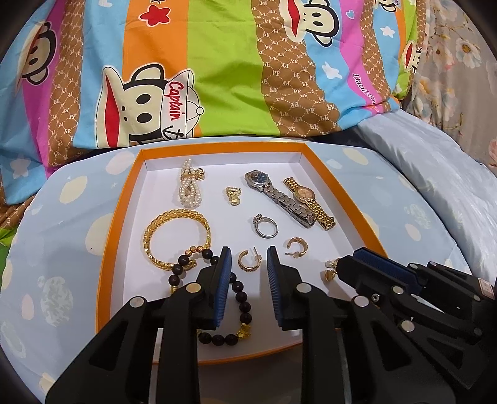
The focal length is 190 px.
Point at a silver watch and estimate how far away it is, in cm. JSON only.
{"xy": [273, 193], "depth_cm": 19.6}
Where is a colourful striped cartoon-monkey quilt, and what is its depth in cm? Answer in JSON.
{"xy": [217, 71], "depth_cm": 30.0}
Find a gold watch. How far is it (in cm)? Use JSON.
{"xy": [307, 199], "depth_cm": 19.3}
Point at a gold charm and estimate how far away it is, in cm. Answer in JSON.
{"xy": [232, 195], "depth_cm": 19.1}
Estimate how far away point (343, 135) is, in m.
0.374
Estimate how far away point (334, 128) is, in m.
0.349
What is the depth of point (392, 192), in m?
0.232
